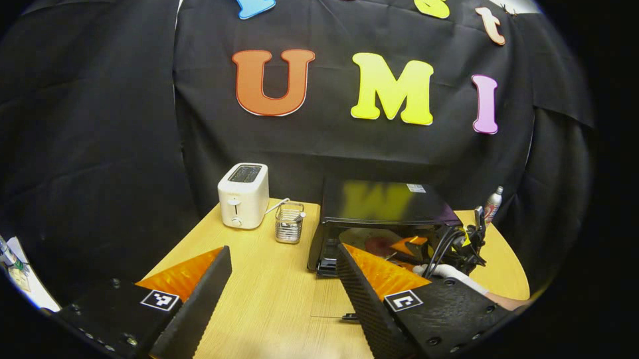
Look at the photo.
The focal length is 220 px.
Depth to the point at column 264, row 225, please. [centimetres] 59.8 centimeters.
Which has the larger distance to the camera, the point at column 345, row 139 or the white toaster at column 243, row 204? The point at column 345, row 139.
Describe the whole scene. A light wooden table holds a white toaster, a small metal wire container and a black boxy appliance, with dark cables to the right. Behind it hangs a black cloth with colorful letters on it, including an orange U, a yellow M and a purple I. Two gripper fingers with orange parts and square black-and-white markers reach in from the bottom.
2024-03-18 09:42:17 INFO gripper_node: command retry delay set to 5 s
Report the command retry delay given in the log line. The command retry delay is 5 s.
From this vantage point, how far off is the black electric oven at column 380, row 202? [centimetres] 44.2 centimeters.
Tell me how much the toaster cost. I can't tell what the toaster cost from a photo.
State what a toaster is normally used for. Browning slices of bread
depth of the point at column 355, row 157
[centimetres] 75.5 centimeters.
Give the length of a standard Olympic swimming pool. 50 meters
